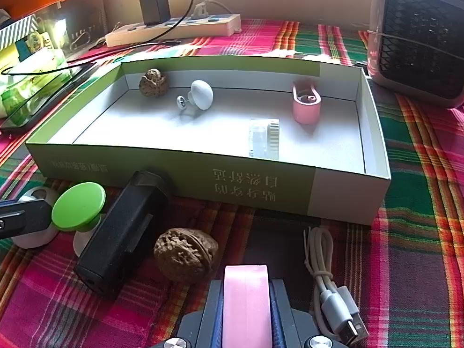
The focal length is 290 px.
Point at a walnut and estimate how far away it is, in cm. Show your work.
Pixel: (185, 254)
Edges: (153, 252), (216, 260)
Size in pixels = sqrt((216 - 153)**2 + (260 - 252)**2) = 64 px
Real size ~ 2.8 cm
Distance from the camera = focal length * real size / size in pixels = 290 * 2.8 / 64 = 12.7 cm
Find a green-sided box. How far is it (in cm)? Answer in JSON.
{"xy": [169, 174], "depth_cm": 15.3}
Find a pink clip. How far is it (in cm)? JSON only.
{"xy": [247, 315], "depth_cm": 10.2}
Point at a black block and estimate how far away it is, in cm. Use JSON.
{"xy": [124, 234], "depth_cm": 12.5}
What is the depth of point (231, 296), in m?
0.11
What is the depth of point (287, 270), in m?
0.14
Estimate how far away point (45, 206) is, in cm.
14.2
